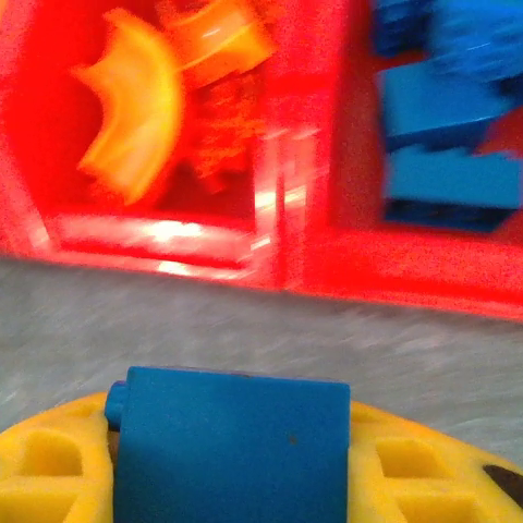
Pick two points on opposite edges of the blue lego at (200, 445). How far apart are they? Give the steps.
Actual size ≈ 3.7 cm
Opposite edges: (119, 445), (348, 445)
Size in the image = 348 − 119 = 229 px
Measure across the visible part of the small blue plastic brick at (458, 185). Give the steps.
Actual size ≈ 3.2 cm
Opposite edges: (454, 228), (462, 151)
Size in the image = √((462 − 454)² + (228 − 151)²) = 77 px
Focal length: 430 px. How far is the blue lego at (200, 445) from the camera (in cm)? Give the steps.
Depth = focal length × actual size / size in the image = 430 × 3.7 / 229 = 6.9 cm
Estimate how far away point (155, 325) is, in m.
0.209
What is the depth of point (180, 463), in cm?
6.8
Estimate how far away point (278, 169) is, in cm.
13.6
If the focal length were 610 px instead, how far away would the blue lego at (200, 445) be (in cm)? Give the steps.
Depth = focal length × actual size / size in the image = 610 × 3.7 / 229 = 9.9 cm
